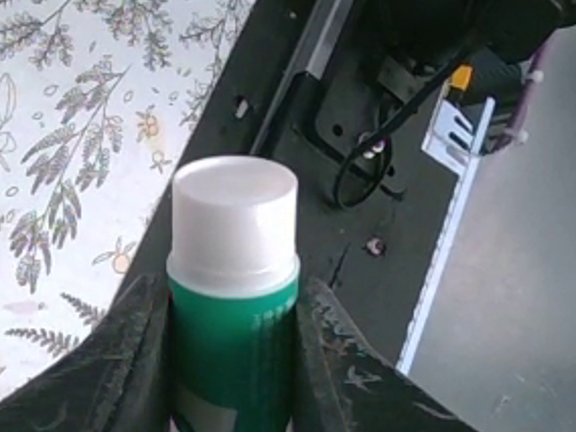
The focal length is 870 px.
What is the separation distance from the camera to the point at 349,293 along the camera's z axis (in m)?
0.453

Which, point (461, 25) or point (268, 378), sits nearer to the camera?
point (268, 378)

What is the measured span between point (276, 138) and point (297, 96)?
25mm

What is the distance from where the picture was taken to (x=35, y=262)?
36.2cm

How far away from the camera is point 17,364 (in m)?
0.354

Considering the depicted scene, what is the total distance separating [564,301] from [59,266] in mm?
332

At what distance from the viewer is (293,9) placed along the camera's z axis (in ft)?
1.511

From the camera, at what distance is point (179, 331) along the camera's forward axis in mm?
128

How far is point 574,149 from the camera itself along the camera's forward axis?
1.893 feet

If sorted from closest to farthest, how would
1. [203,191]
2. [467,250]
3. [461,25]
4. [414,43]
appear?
[203,191], [461,25], [414,43], [467,250]

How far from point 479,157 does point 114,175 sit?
23.6 centimetres

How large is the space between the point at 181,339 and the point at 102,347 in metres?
0.022

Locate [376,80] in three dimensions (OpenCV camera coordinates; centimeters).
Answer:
(4.6, -7.2, 46.1)

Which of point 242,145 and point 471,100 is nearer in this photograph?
point 242,145

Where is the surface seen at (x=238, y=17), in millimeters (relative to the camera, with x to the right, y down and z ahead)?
(-25, -99, 432)

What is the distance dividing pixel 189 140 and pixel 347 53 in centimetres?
10.4

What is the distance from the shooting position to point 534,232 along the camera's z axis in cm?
54.6

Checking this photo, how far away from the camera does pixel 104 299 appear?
37.9 cm

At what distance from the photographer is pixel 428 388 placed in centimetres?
48.4

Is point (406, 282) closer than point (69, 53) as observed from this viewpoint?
No

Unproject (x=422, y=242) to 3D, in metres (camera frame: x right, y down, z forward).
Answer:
(0.074, 0.014, 0.486)

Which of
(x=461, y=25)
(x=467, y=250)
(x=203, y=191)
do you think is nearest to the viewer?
(x=203, y=191)

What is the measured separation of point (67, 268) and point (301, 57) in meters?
0.169
